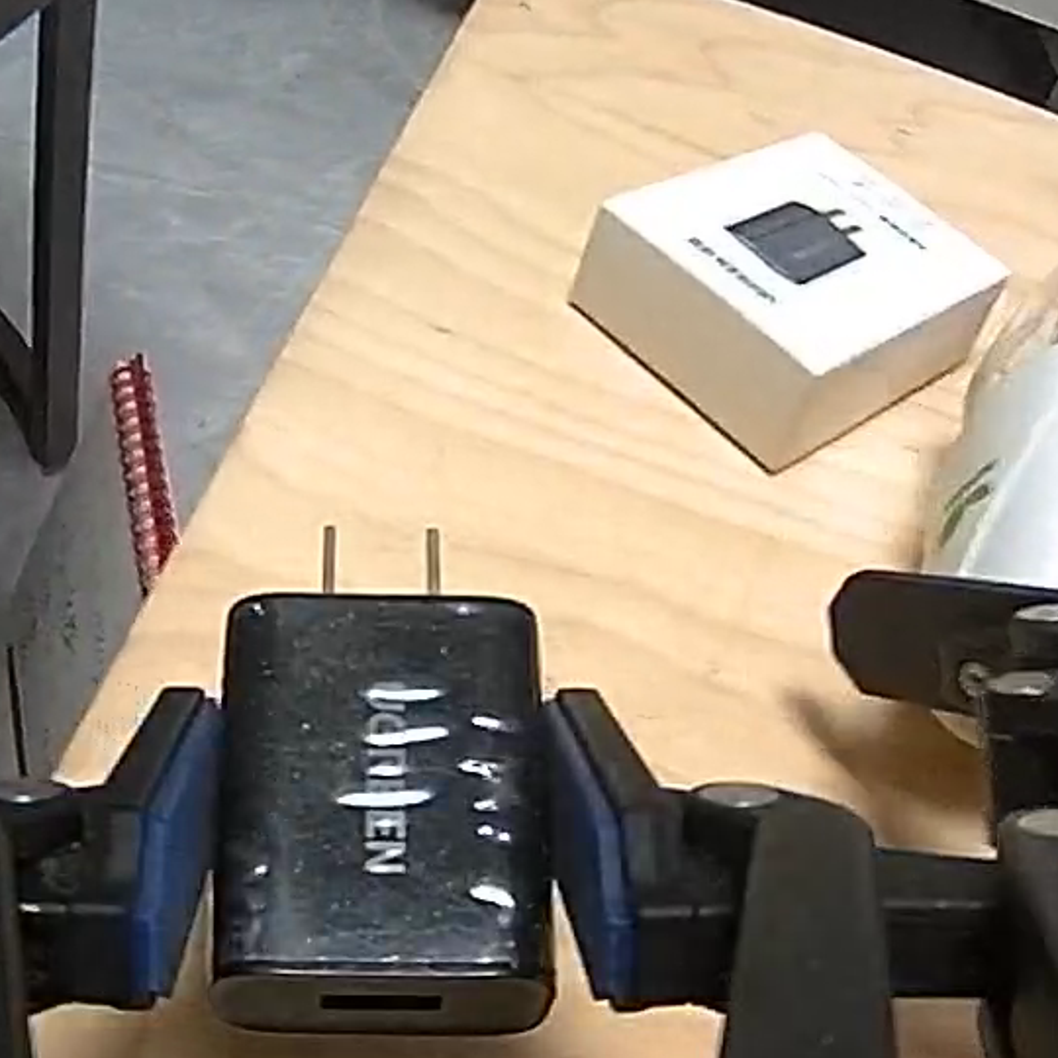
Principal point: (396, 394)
so where's the black charger relative to the camera? x, y, z please, in centimeters, axes x right, y up, z forward.
=> [0.0, -4.6, 13.7]
